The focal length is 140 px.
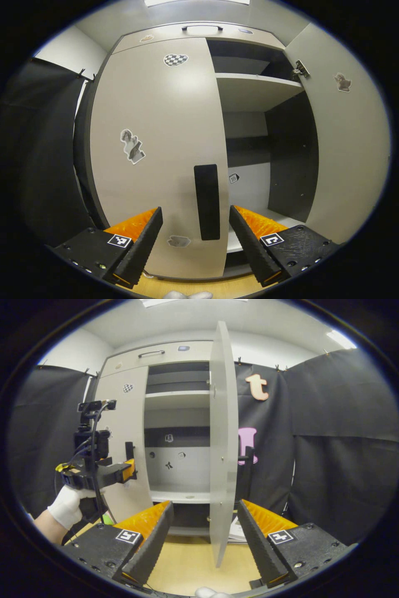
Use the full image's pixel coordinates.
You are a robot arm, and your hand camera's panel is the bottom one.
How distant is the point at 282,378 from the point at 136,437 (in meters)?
1.339

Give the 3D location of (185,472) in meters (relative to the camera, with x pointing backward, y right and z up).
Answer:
(-0.792, -0.085, -0.169)

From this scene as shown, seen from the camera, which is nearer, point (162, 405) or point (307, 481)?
point (162, 405)

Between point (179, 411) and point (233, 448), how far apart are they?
645mm

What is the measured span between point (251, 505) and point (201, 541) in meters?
0.624

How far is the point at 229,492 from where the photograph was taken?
0.570 ft

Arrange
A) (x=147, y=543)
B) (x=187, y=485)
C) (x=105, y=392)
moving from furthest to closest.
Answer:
1. (x=187, y=485)
2. (x=105, y=392)
3. (x=147, y=543)

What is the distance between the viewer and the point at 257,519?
0.317 feet

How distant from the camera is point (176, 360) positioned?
0.399 meters

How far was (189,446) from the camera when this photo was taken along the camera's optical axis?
77.4 centimetres

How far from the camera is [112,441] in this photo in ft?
1.412

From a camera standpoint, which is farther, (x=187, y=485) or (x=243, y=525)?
(x=187, y=485)

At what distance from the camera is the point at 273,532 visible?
7.1cm

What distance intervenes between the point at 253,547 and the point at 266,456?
1.042 meters

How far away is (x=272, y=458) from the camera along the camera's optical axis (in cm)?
98.2

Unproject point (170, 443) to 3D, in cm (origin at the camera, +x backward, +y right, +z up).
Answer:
(-77.6, -16.8, 3.2)

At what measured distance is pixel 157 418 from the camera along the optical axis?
745mm
